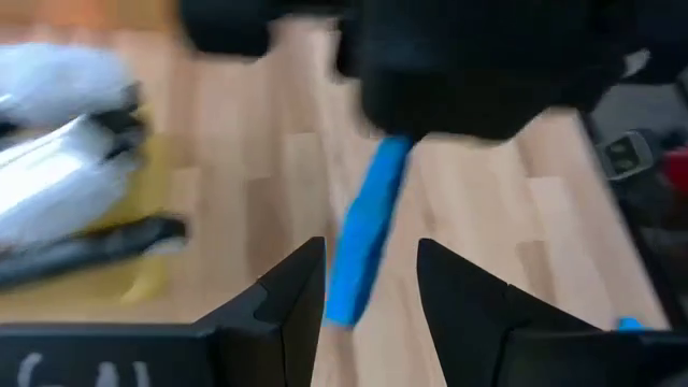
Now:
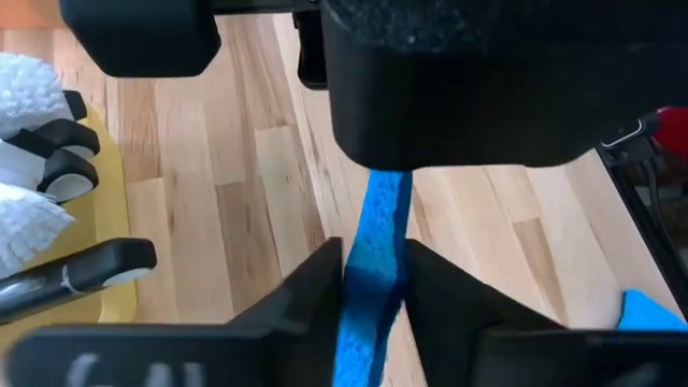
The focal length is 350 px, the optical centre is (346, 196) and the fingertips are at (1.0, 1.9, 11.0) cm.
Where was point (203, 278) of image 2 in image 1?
[225, 262]
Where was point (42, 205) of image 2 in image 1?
[99, 179]
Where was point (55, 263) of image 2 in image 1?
[103, 231]
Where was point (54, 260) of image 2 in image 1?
[103, 228]
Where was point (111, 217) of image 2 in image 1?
[155, 197]
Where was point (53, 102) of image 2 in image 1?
[112, 94]
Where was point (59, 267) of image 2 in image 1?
[106, 234]
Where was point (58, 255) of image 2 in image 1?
[107, 224]
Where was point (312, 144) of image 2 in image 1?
[334, 151]
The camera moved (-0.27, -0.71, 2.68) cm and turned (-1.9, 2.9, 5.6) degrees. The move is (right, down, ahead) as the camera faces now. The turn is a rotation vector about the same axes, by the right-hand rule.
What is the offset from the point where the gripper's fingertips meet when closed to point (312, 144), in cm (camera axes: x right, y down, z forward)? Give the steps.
Same point in image 1: (334, 151)
Lens distortion: small
Without the rotation = (334, 151) rotated by (1.9, -2.9, -5.6) degrees = (311, 141)
Shift in y = 141 - 144 = -3 px, too small to triangulate
Depth by eye ~ 34.5 cm
Right of the camera = (x - centre x) * depth / focal length = (312 - 346) * 34.5 / 350 = -3.4 cm
Down from the camera = (y - centre y) * depth / focal length = (144 - 196) * 34.5 / 350 = -5.1 cm
Offset = (right, down, depth) - fingertips = (-3.4, -5.1, 34.5) - (1.0, 1.9, 11.0) = (-4.4, -7.0, 23.5) cm
Between the fingers? no
